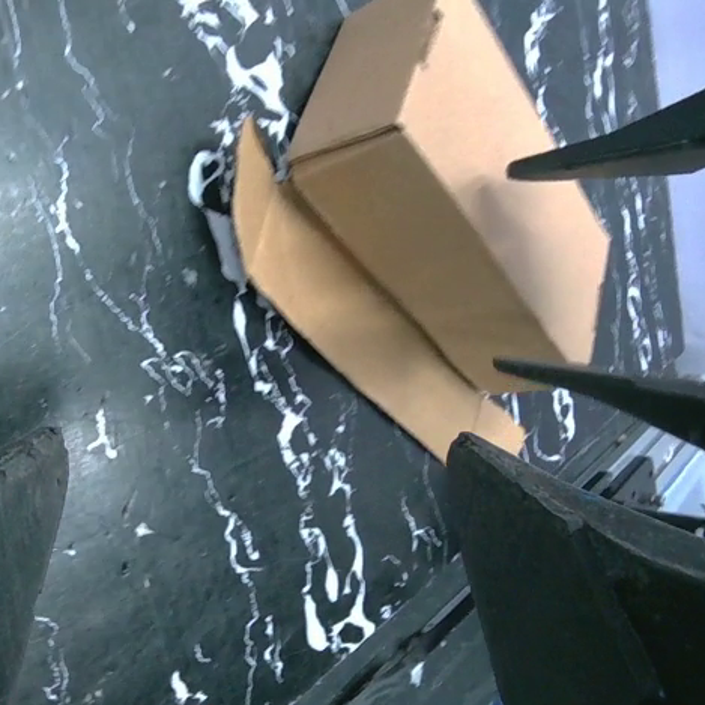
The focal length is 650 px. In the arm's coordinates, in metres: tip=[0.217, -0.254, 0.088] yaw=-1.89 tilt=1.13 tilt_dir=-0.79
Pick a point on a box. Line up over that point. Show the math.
Box: at (421, 227)
Where the gripper would land: (96, 434)
Gap right in the image ≈ 0.113 m
Gap up in the image ≈ 0.078 m
Image right, in the arm's axes = (cos(yaw), sin(yaw)) = (cos(-1.89), sin(-1.89)) = (-0.314, -0.949)
Image up, in the arm's axes = (-sin(yaw), cos(yaw)) = (0.949, -0.314)
Move = gap right × image right + gap up × image up = 0.113 × (-0.314, -0.949) + 0.078 × (0.949, -0.314) = (0.039, -0.132) m
Target = tip + move = (0.217, -0.254) + (0.039, -0.132) = (0.256, -0.386) m
Length of the move = √(0.039² + (-0.132)²) = 0.138 m
Lined up before the move (within 0.02 m)? 0.138 ≥ 0.02, so no
